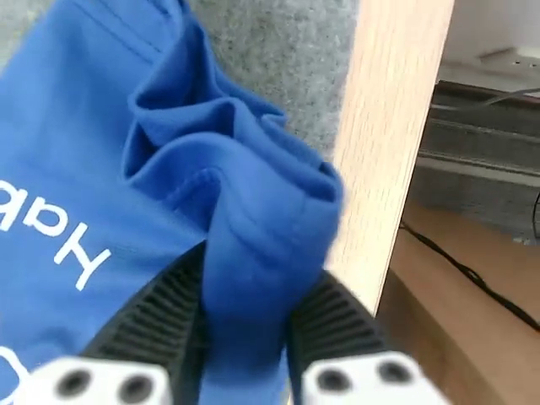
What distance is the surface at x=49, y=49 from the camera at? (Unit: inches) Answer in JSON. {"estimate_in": 4.9}
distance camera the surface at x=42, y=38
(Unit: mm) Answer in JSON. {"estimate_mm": 123}
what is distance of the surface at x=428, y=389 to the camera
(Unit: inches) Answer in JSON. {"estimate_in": 2.9}
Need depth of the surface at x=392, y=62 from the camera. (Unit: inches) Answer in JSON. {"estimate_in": 5.3}
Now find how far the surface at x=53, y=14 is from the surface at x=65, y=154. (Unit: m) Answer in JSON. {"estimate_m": 0.045}
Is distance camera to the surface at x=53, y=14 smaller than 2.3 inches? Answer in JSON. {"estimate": false}
